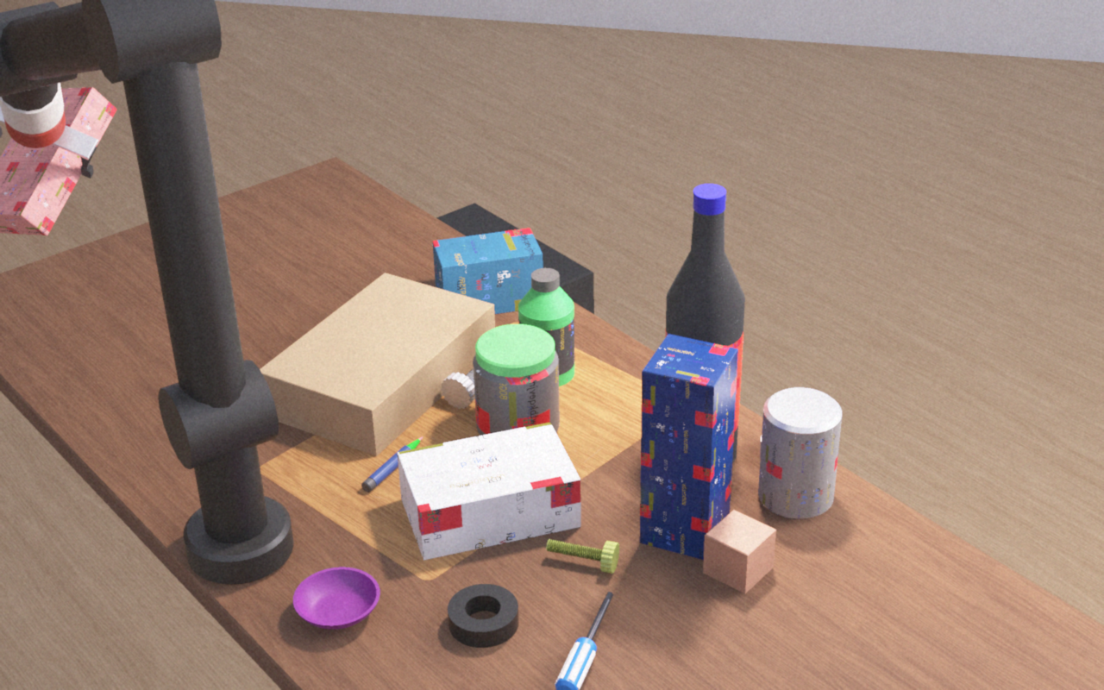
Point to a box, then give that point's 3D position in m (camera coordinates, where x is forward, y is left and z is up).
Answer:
(686, 442), at (1.425, -0.122, -0.088)

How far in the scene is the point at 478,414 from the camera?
1.64 m

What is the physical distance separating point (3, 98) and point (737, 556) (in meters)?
0.84

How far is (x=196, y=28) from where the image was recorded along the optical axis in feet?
3.97

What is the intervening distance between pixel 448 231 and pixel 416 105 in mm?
2668

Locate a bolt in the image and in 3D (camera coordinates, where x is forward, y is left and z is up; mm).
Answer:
(586,552), at (1476, -33, -194)

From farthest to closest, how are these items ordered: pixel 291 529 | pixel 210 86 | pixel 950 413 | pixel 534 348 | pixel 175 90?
pixel 210 86 → pixel 950 413 → pixel 534 348 → pixel 291 529 → pixel 175 90

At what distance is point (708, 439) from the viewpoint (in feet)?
4.63

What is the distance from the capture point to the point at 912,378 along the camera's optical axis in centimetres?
339.6

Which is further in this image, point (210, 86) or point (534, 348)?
point (210, 86)

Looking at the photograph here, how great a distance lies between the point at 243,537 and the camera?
1.47 metres

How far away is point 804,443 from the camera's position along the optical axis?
1483 millimetres

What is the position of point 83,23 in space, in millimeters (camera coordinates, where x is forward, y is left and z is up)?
(1273, 377, 259)

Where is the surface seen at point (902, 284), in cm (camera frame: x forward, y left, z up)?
(372.6, -82.6, 14.3)

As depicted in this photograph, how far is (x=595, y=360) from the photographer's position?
177.9 cm

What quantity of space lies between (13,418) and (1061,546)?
2.13m

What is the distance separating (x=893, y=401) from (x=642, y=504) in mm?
1946

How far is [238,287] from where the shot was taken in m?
1.93

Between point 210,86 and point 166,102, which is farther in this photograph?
point 210,86
